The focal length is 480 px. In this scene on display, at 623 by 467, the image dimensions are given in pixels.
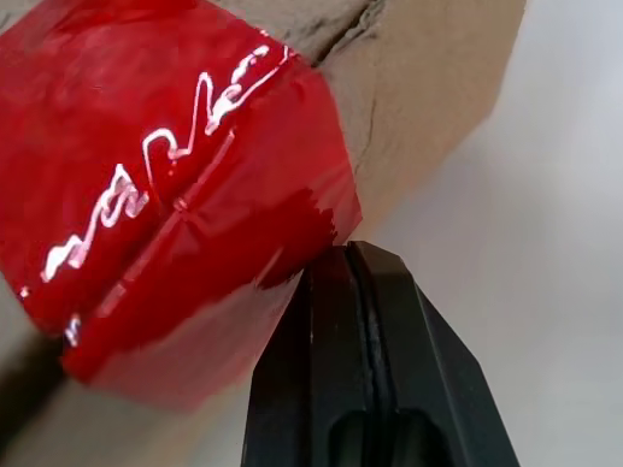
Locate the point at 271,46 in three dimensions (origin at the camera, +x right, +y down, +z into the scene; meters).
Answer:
(-0.005, -0.025, 0.062)

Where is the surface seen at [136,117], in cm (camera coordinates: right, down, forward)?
(-2.3, -1.5, 6.3)

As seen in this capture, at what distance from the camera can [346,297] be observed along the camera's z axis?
0.070 metres

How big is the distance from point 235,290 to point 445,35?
57 mm

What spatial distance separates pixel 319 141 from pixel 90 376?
0.146 feet

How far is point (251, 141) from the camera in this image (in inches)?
2.43

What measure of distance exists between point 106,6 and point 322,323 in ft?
0.190

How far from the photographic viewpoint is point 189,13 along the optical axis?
0.067 meters

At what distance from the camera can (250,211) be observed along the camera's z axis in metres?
0.067

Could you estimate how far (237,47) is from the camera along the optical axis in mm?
63

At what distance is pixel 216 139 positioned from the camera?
2.40 inches

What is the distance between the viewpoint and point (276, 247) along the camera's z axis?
0.074 meters

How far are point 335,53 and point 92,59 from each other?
3.5 cm

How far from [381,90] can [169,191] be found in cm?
3.9

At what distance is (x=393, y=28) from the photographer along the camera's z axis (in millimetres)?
72

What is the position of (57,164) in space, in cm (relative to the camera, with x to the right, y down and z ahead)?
(-3.3, -0.9, 6.2)

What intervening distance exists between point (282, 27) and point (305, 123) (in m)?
0.015

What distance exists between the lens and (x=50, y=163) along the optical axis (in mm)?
63
